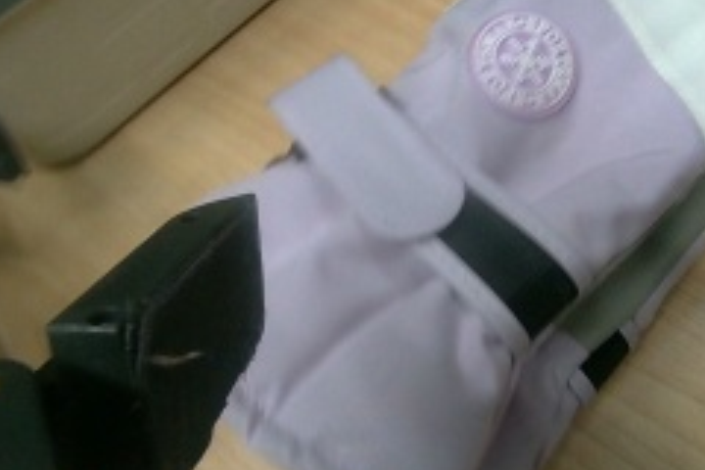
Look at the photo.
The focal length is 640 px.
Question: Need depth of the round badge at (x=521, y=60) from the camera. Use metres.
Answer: 0.163 metres

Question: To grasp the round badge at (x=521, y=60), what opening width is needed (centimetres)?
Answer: 2.6 centimetres

